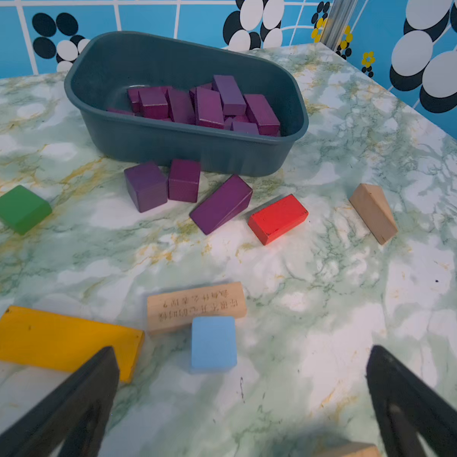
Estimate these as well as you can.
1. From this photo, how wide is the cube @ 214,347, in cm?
About 3.1 centimeters
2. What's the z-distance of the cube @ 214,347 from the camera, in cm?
About 17.3 centimeters
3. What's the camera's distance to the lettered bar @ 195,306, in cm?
About 19.9 centimeters
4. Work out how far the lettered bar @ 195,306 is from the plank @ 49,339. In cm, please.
About 9.6 centimeters
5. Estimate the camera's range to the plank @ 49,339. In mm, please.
About 166 millimeters
